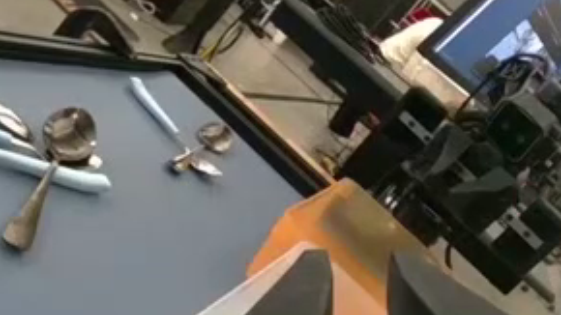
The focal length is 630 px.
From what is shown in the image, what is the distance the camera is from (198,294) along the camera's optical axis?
0.449 meters

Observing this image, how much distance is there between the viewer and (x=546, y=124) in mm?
518

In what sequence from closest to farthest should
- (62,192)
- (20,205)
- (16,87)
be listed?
(20,205) < (62,192) < (16,87)

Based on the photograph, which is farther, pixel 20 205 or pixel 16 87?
pixel 16 87

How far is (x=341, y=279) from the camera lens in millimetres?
470

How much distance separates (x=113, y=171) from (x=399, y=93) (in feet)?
2.264

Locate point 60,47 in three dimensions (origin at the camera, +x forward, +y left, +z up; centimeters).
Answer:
(59.9, 20.6, 10.3)

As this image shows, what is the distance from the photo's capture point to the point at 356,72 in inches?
42.89

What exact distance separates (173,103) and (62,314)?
1.370 ft

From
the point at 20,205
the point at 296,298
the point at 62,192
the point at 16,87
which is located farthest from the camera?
the point at 16,87

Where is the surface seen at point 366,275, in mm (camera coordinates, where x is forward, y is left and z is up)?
(506, -70, -96)

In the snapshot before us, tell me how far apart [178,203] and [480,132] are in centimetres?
27.0

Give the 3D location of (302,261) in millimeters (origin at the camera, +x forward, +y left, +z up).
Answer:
(100, -4, -17)

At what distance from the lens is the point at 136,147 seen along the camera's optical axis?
57.1 centimetres

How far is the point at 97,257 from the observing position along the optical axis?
40.5 centimetres

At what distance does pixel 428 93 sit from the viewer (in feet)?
1.894

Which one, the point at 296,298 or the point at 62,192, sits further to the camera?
the point at 62,192

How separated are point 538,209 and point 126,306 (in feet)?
1.141

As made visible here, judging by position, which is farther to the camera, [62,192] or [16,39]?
[16,39]

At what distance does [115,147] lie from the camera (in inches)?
21.43

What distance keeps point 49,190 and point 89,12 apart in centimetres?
31.4

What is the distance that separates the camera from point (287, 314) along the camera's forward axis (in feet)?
0.258

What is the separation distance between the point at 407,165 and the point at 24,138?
320 millimetres
